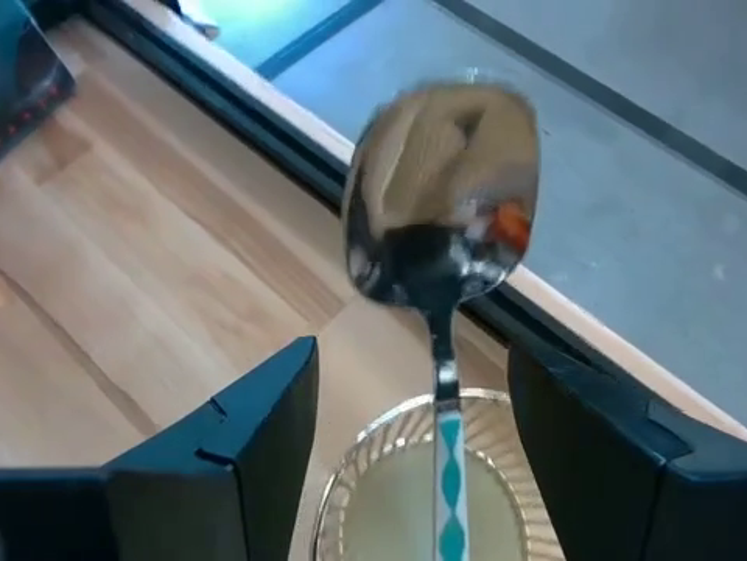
What lateral correction lines the TCP up with the spoon located at (438, 248)? [centimetres]

0.6 centimetres right

What planar nudge makes the fingers point straight at the holder located at (396, 499)?
(A) 0.1 centimetres left, 11.5 centimetres up
(B) 0.1 centimetres left, 11.5 centimetres down

B

How much should the hand move up or down, in its own frame, to line up with the spoon located at (438, 248)? [centimetres]

1.7 centimetres up

How far does the camera sit from the spoon located at (438, 248)?
(A) 6.9 centimetres
(B) 26.2 centimetres
(C) 13.4 centimetres

C

what depth is the holder located at (396, 499) at
(A) 35.5 centimetres
(B) 22.7 centimetres
(C) 14.5 centimetres
(D) 9.3 centimetres

B

